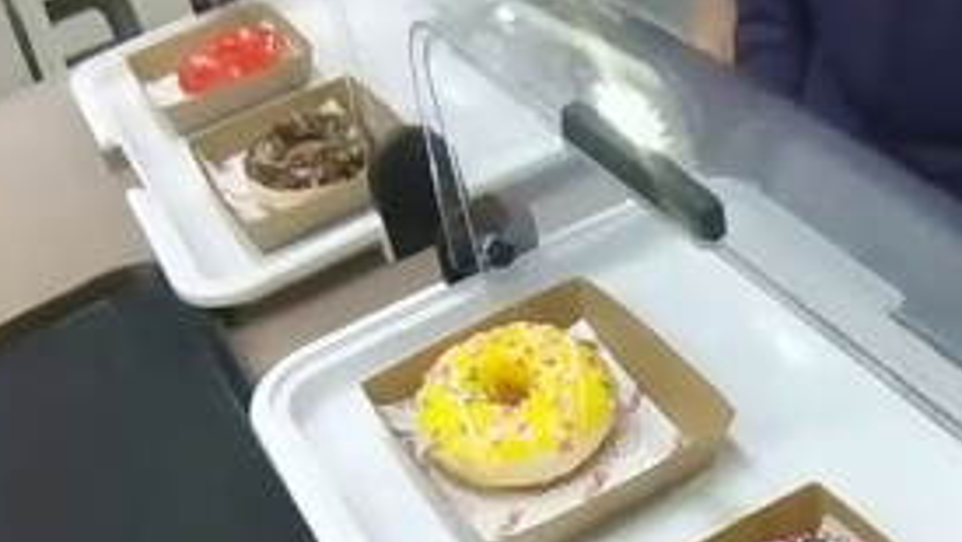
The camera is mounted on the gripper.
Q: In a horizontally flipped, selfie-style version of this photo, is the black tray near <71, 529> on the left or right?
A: right
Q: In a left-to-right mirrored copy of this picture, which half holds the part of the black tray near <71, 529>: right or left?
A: right
